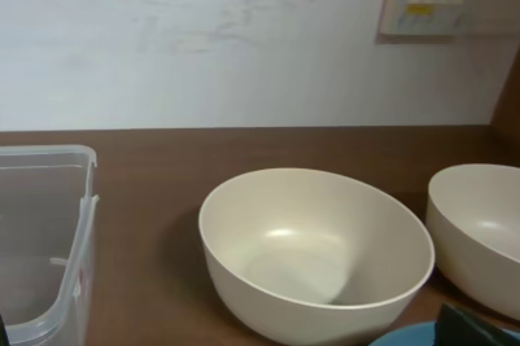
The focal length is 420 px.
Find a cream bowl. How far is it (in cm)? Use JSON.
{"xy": [319, 248], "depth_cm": 38.5}
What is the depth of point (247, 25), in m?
0.57
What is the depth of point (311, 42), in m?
0.59
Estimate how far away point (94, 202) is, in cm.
27.1
